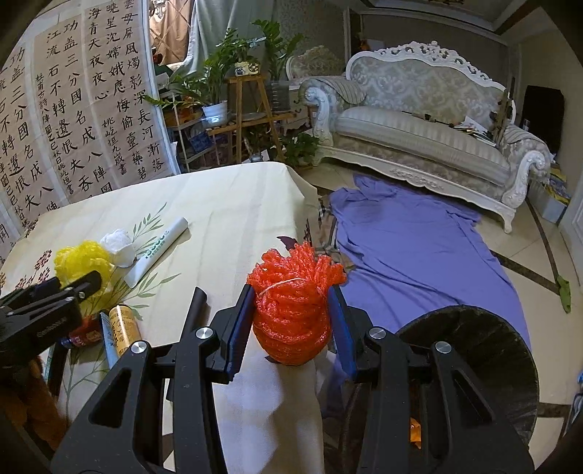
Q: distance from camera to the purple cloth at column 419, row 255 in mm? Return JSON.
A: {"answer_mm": 966}
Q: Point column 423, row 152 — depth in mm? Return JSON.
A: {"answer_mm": 1168}
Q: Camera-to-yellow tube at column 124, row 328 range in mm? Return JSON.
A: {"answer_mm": 121}
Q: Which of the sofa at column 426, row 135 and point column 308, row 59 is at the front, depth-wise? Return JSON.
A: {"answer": "sofa at column 426, row 135"}
